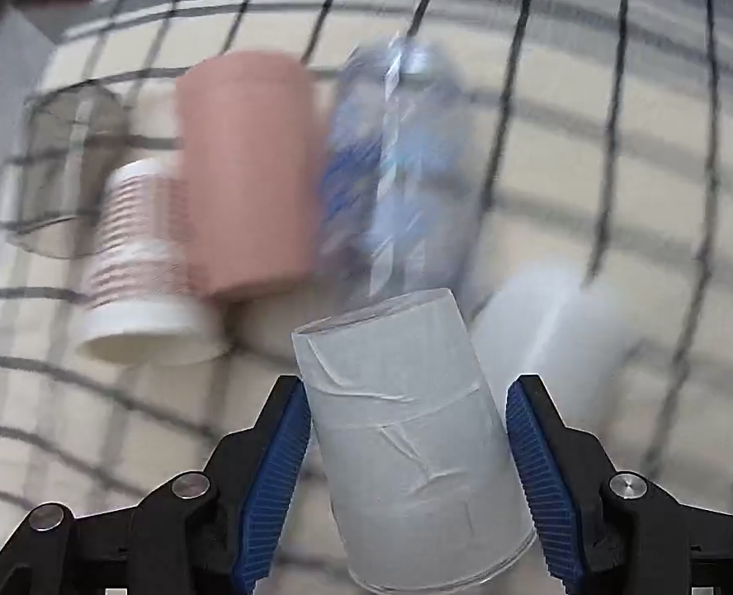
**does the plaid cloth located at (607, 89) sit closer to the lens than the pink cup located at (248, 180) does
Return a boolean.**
false

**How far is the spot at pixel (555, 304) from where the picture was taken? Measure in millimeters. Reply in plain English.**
The z-distance from the camera to the spot at pixel (555, 304) is 177mm.

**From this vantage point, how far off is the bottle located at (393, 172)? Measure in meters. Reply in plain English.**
From the lens, the bottle located at (393, 172) is about 0.190m away.

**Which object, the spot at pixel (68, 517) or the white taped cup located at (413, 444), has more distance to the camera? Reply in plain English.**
Of the spot at pixel (68, 517) and the white taped cup located at (413, 444), the one farther from the camera is the white taped cup located at (413, 444).

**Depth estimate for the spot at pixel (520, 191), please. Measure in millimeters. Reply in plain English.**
The camera sees the spot at pixel (520, 191) at a depth of 244mm.

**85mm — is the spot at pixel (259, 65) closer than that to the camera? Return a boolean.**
false

